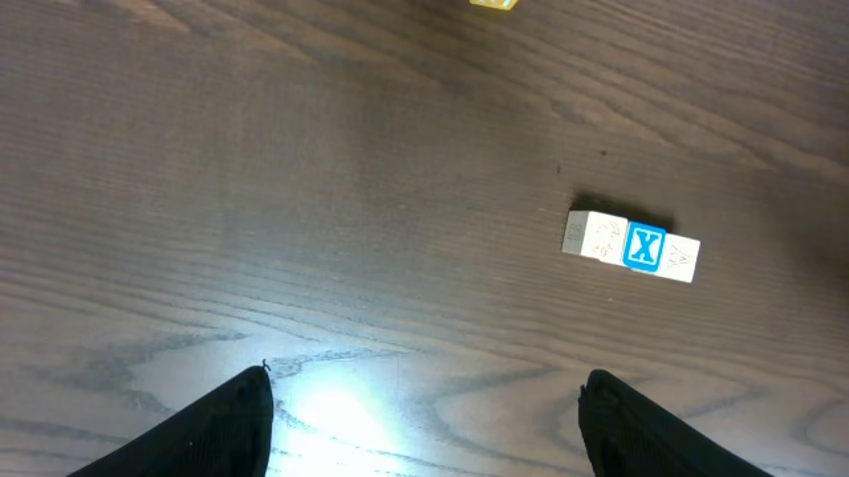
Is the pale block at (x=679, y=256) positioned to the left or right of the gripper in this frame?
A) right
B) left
A
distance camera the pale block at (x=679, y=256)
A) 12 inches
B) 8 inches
A
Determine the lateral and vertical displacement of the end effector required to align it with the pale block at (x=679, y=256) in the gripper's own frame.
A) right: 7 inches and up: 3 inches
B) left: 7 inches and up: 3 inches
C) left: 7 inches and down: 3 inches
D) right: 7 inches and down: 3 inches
D
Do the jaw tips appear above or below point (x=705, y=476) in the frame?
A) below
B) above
B
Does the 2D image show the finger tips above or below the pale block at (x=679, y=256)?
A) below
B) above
A
